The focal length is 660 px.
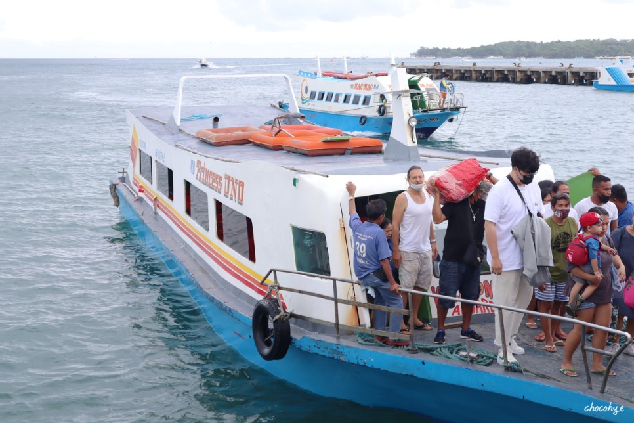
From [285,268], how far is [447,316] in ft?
5.97

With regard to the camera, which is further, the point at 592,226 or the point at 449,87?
the point at 449,87

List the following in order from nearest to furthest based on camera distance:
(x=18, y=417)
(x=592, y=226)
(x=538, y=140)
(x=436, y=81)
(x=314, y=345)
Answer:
(x=592, y=226) → (x=314, y=345) → (x=18, y=417) → (x=538, y=140) → (x=436, y=81)

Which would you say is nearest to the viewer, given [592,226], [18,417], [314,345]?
[592,226]

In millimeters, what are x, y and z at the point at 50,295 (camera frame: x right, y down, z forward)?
(-4862, 1525, 11969)

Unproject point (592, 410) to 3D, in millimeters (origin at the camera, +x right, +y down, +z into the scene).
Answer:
(2077, 1497, 4953)

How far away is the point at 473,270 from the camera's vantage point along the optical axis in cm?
615

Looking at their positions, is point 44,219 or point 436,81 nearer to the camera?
point 44,219

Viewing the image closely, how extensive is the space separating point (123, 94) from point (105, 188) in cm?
4905

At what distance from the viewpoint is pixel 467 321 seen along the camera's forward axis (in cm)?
621

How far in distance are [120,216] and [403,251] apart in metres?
13.2

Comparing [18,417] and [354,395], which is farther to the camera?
[18,417]

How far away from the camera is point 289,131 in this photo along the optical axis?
10023 millimetres

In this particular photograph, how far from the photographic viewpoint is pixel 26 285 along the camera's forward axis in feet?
40.9

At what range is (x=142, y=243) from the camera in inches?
545

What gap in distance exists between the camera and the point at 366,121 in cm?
3266

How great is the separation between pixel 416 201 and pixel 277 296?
6.09ft

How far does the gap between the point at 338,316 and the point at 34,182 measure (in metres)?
18.9

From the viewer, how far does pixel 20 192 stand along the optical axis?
20.6 metres

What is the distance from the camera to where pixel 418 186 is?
6004 mm

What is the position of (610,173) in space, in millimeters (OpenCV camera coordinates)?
(10594, -1361, 23688)

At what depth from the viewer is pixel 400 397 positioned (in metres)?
6.32

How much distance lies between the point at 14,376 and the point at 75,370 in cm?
78
